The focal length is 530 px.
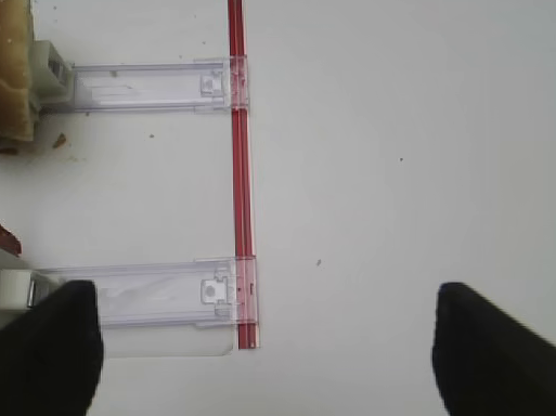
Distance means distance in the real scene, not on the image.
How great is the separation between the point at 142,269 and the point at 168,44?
156 mm

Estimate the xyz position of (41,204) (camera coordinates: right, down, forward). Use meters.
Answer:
(-0.143, -0.002, 0.321)

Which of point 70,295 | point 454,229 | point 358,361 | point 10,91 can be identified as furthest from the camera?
point 454,229

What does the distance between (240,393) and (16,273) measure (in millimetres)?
132

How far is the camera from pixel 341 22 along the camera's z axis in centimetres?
37.2

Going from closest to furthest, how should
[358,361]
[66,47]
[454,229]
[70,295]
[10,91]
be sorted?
[70,295] → [10,91] → [358,361] → [454,229] → [66,47]

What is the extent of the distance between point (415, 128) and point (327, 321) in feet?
0.456

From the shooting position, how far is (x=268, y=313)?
0.308m

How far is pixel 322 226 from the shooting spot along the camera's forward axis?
0.325m

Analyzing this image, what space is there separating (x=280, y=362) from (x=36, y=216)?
0.552ft

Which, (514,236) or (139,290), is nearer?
(139,290)

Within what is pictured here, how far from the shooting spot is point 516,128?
1.156ft

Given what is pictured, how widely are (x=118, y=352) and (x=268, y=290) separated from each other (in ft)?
0.293

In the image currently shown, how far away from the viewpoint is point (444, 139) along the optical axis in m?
0.348

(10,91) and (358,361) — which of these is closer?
(10,91)

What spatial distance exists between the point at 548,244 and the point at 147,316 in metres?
0.243

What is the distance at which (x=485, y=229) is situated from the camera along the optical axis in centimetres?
33.0

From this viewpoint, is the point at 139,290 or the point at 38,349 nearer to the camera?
the point at 38,349

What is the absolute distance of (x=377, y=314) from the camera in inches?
12.25

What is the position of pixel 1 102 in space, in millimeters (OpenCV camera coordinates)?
(-144, -55, 273)

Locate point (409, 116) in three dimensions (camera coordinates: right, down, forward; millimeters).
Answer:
(87, -61, 351)

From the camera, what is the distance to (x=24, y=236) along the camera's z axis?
314mm

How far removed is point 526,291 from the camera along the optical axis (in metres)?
0.320
